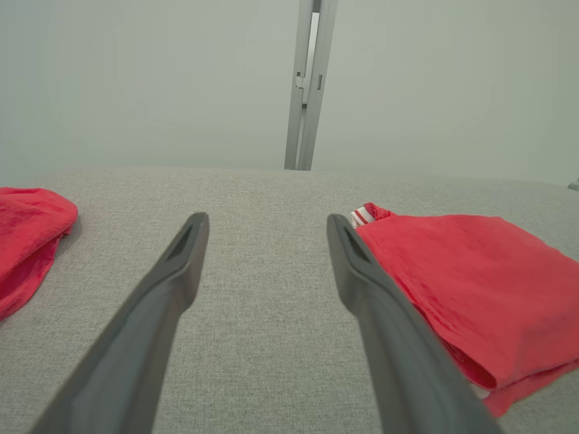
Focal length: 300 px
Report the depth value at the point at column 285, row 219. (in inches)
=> 14.4 inches
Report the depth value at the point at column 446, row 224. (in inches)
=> 12.3 inches
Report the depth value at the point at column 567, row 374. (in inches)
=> 9.7 inches
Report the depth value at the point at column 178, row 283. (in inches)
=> 3.0 inches
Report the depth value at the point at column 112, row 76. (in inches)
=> 26.2 inches
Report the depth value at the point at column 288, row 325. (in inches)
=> 9.6 inches
